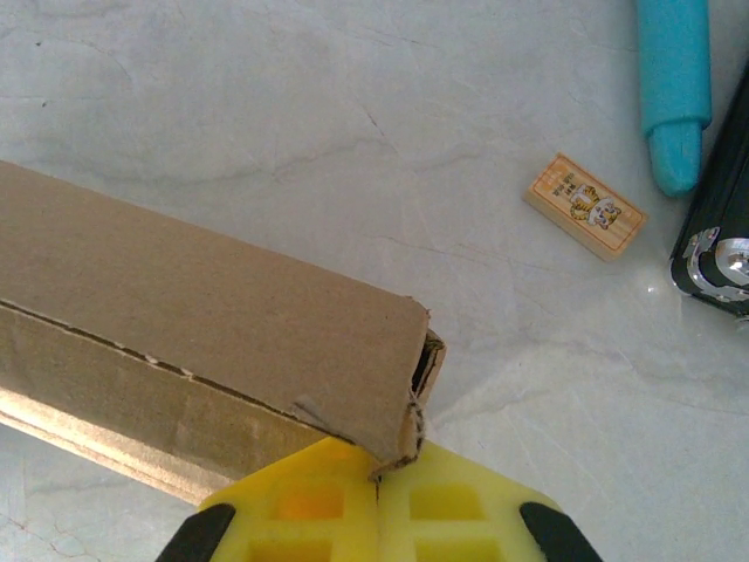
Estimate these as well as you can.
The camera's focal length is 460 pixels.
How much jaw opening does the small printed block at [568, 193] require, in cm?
3.2 cm
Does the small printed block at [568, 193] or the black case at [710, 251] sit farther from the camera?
the small printed block
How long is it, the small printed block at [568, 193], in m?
0.059 m
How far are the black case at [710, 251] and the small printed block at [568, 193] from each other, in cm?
7.2 cm
